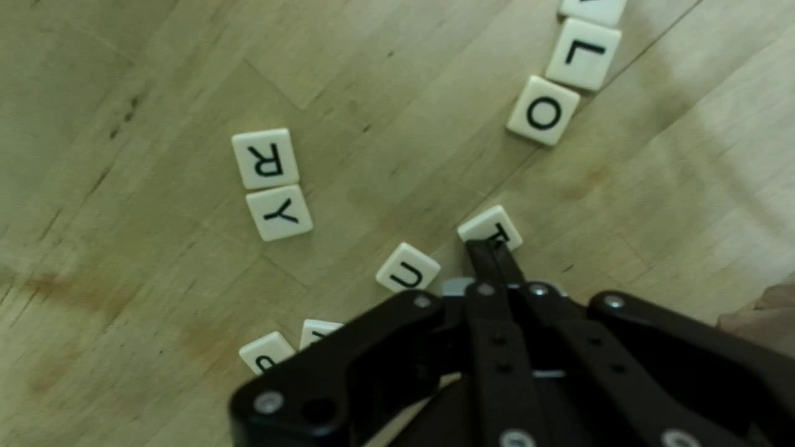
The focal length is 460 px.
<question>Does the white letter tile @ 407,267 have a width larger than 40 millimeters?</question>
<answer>Nope</answer>
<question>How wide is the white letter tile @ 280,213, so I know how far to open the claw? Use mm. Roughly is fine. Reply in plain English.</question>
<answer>The estimated width of the white letter tile @ 280,213 is 19 millimeters.</answer>
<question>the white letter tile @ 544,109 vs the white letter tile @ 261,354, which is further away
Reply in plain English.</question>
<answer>From the camera's viewpoint, the farther of the white letter tile @ 544,109 and the white letter tile @ 261,354 is the white letter tile @ 261,354.</answer>
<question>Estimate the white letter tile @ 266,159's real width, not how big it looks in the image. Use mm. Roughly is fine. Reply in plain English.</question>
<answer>A grasp on the white letter tile @ 266,159 requires a jaw opening of about 19 millimeters.</answer>
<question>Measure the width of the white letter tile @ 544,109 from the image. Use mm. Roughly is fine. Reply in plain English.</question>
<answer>The real width of the white letter tile @ 544,109 is roughly 20 millimeters.</answer>
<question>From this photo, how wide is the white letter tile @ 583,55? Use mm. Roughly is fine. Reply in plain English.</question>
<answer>The breadth of the white letter tile @ 583,55 is about 19 millimeters.</answer>
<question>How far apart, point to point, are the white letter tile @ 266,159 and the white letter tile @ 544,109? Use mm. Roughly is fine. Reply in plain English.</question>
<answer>The Euclidean distance from the white letter tile @ 266,159 to the white letter tile @ 544,109 measures 94 millimeters.</answer>
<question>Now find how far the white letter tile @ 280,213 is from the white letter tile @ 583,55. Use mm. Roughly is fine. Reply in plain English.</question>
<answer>A straight line from the white letter tile @ 583,55 to the white letter tile @ 280,213 would be 113 millimeters long.</answer>
